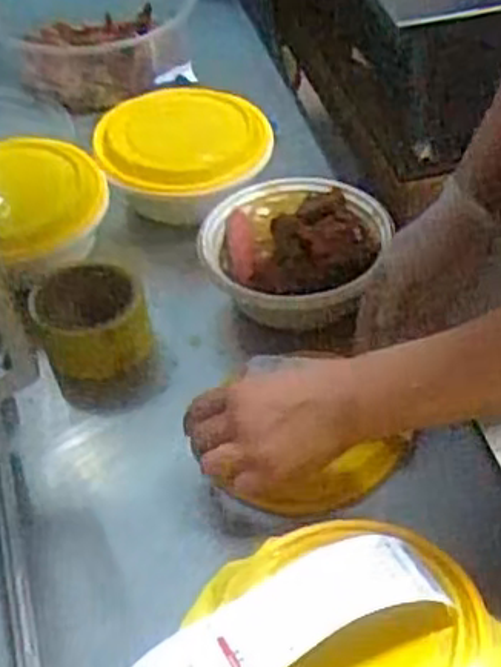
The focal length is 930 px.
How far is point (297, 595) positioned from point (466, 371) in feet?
0.554

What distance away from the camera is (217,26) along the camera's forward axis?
1.077m

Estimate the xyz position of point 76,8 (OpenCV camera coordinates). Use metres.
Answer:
(-0.206, -0.389, 1.253)

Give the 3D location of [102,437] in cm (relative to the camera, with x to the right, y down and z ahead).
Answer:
(-11.9, 8.6, 77.7)

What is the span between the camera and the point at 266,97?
108.5 cm

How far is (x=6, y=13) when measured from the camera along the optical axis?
1.355m

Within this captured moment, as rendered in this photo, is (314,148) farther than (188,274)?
Yes

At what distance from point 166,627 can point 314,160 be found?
57.8 centimetres

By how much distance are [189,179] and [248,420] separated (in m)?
0.324

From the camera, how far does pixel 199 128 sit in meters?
0.931

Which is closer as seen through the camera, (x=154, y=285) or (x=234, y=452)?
(x=234, y=452)

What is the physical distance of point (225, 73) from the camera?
1.085 m

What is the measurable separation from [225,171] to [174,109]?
0.312ft

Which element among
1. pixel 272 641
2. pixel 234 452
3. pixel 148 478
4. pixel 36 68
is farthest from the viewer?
pixel 36 68

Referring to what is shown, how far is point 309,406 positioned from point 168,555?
165 millimetres

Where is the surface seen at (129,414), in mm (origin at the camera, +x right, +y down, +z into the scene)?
(-99, 69, 793)

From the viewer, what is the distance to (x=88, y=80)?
3.472 feet

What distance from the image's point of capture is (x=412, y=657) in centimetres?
53.0

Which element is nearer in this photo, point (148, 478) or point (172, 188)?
point (148, 478)

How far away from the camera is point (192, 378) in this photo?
821 millimetres

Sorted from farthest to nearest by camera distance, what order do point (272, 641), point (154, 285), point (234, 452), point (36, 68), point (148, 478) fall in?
1. point (36, 68)
2. point (154, 285)
3. point (148, 478)
4. point (234, 452)
5. point (272, 641)

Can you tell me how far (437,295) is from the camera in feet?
2.565

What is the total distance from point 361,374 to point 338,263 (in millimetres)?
227
